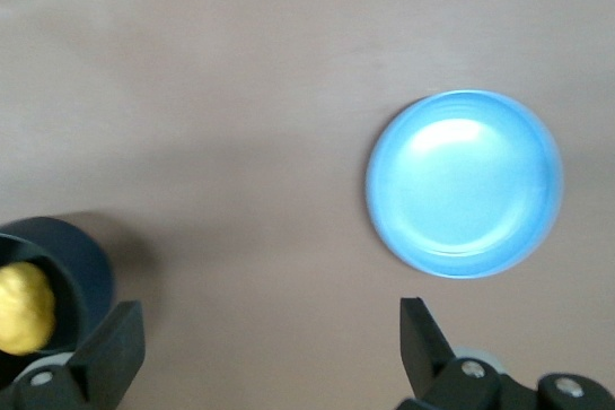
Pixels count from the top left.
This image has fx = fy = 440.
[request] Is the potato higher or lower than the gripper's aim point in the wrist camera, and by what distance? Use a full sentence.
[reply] Seen from the wrist camera, the potato sits off the gripper axis vertically, at 13.0 cm down.
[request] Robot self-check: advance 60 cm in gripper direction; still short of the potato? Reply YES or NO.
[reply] NO
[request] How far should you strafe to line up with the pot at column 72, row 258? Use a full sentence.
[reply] Laterally, the pot lies away from the gripper tips by 20.6 cm left.
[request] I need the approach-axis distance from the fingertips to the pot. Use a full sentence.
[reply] The along-axis distance from the fingertips to the pot works out to 24.8 cm.
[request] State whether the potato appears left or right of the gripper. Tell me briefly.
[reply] Measured against the claw, the potato lies left.
